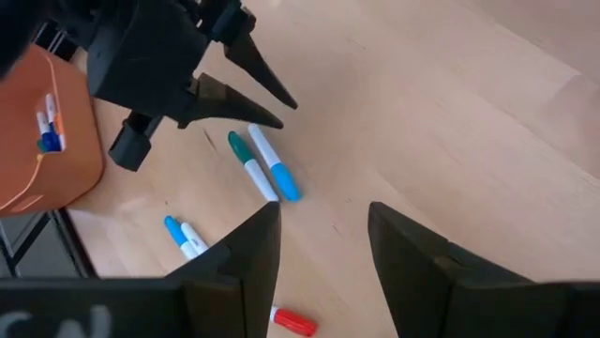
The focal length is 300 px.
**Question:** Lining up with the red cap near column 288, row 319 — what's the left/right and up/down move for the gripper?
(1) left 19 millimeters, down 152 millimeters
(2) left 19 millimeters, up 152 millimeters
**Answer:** 1

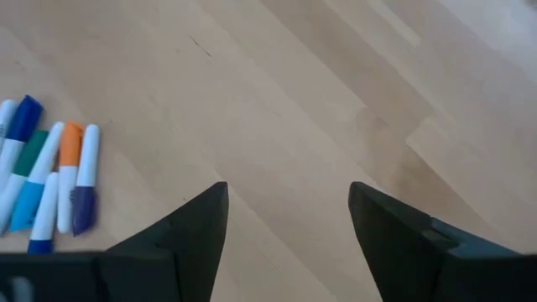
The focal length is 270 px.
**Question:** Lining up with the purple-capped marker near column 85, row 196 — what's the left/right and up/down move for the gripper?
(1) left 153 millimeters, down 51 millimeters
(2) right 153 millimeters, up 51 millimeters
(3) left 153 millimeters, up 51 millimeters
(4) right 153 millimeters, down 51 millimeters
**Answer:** 1

